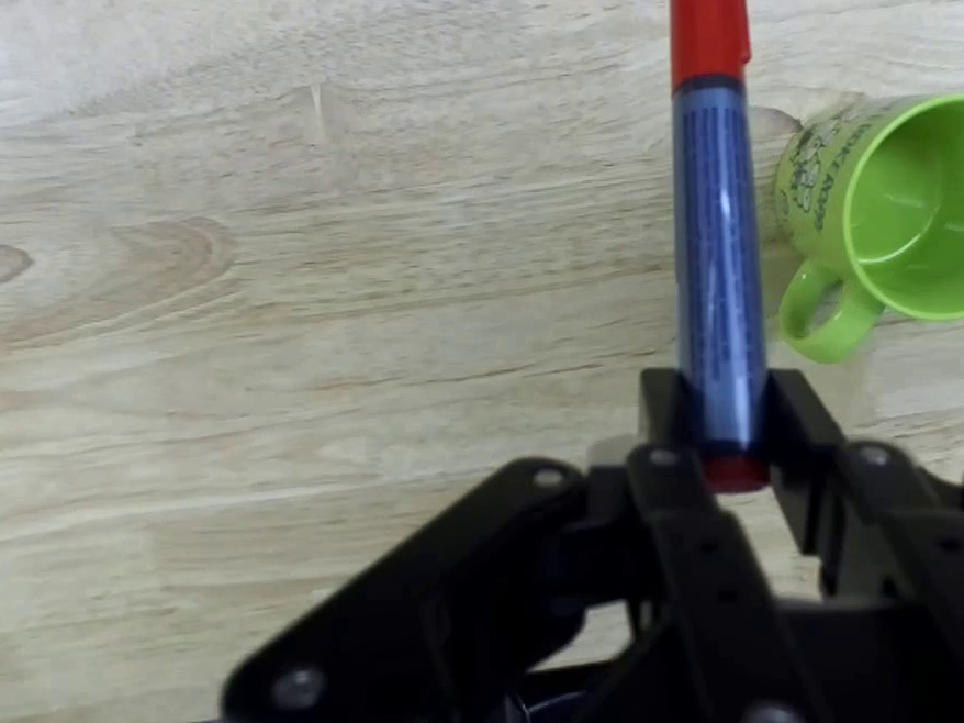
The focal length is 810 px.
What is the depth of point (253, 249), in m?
0.39
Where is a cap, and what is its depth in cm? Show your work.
Location: (705, 25)
Opposite edges: (669, 28), (747, 25)
Size in pixels = √((747 − 669)² + (28 − 25)²) = 78 px
Real size ≈ 1.8 cm
Distance = focal length × real size ÷ size in pixels = 810 × 1.8 ÷ 78 = 18.7 cm
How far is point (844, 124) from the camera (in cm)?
32.9
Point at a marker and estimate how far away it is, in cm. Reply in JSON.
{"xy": [720, 238], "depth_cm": 16.7}
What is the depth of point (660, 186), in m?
0.39
